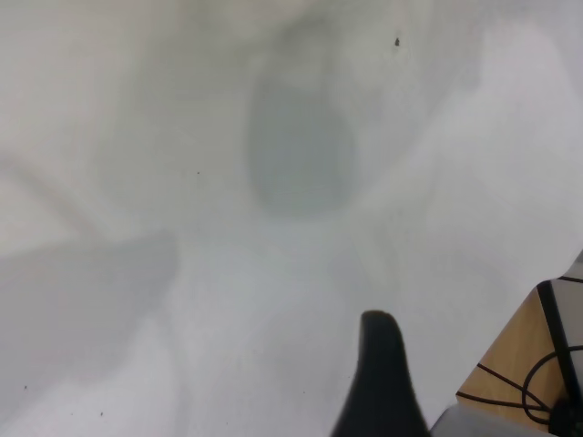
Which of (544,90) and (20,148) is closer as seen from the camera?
(20,148)

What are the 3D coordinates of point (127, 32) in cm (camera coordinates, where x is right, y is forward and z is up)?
(-6.7, 22.3, 7.7)

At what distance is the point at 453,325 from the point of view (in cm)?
38.9

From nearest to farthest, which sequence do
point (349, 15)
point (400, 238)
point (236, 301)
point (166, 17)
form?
point (166, 17) → point (236, 301) → point (349, 15) → point (400, 238)

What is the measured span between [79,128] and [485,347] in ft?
1.07

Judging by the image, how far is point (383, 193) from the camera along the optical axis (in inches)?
12.97

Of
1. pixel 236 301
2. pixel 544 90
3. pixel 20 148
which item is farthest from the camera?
pixel 544 90

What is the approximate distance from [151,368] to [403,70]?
0.22 metres

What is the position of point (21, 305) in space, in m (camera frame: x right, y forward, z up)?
(-0.101, 0.207, -0.030)

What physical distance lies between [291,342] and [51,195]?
0.470 ft

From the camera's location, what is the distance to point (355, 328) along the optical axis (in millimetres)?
326

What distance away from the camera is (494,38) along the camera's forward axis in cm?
38.8

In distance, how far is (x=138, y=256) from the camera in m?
0.23

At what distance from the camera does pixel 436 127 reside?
0.36 metres

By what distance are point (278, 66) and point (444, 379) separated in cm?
24.5

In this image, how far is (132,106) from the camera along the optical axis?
227 millimetres

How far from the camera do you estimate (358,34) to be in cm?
30.5

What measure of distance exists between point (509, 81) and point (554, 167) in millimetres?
97

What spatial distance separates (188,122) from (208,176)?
0.083 feet

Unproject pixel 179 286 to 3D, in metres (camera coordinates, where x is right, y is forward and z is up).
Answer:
(-0.052, 0.249, -0.027)

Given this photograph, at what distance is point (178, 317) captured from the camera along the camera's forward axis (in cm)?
25.0

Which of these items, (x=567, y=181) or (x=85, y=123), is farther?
(x=567, y=181)

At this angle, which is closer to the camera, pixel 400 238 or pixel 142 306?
pixel 142 306
